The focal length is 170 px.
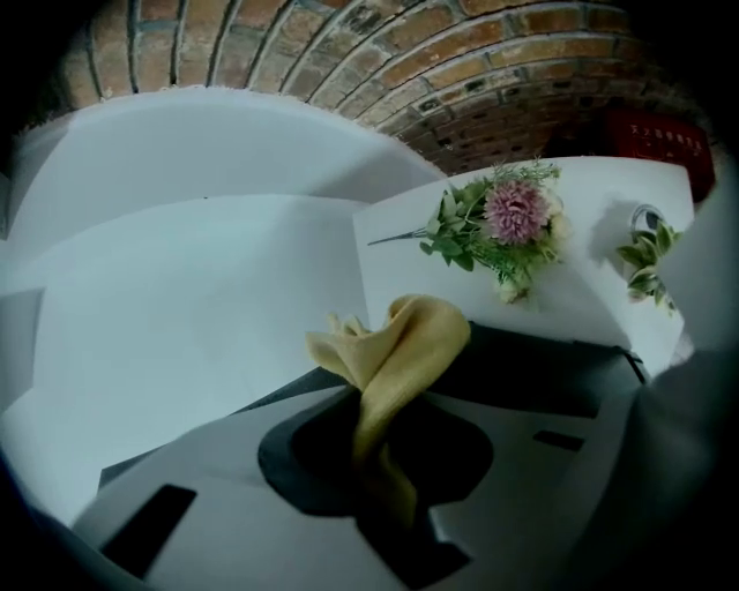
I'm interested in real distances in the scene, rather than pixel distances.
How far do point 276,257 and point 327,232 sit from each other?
0.113 meters

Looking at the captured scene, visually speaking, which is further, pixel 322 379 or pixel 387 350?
pixel 322 379

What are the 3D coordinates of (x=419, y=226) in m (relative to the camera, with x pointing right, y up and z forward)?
(0.086, 0.119, 0.277)

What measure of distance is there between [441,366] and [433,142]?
60.4cm

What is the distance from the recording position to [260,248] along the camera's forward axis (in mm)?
244

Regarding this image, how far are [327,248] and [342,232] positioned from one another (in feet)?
0.170

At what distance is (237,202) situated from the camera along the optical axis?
202 mm

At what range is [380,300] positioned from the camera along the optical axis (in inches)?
15.26

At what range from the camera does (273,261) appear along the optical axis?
26.3 centimetres

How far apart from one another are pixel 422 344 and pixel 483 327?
203mm

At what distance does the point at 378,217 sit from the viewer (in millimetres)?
331

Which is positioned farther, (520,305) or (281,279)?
(281,279)

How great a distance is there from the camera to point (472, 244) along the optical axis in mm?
199

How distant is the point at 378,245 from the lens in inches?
13.79

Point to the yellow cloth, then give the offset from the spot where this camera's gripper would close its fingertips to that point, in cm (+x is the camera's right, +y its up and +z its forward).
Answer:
(397, 345), offset (0.8, 2.6, -1.7)

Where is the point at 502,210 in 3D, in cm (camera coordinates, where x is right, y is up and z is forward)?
(12.4, 8.0, 12.8)

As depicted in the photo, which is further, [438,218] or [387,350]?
[438,218]

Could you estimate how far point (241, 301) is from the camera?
0.237 meters
